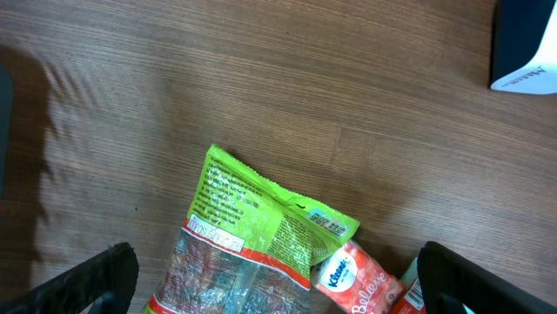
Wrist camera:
What is the lateral distance, with direction, from the gripper tips to the green plastic snack packet at (262, 231)?
1.2 centimetres to the left.

Distance and direction, both horizontal and vertical, from the gripper's aim to the white label at (337, 276)?
Options: 5.1 centimetres to the left, 12.7 centimetres up | 5.1 centimetres to the right, 12.7 centimetres down | 5.1 centimetres to the right, 12.7 centimetres up | 5.1 centimetres to the left, 12.7 centimetres down
5.1 centimetres to the right, 12.7 centimetres down

How far forward is the white label at (337, 276), measured from the fingertips along where the gripper points?
Options: 10.3 centimetres | 5.7 centimetres
10.3 centimetres

How far does the hand need to go straight ahead to be even with the green plastic snack packet at (262, 231)?
Options: 10.3 centimetres | 17.5 centimetres
10.3 centimetres

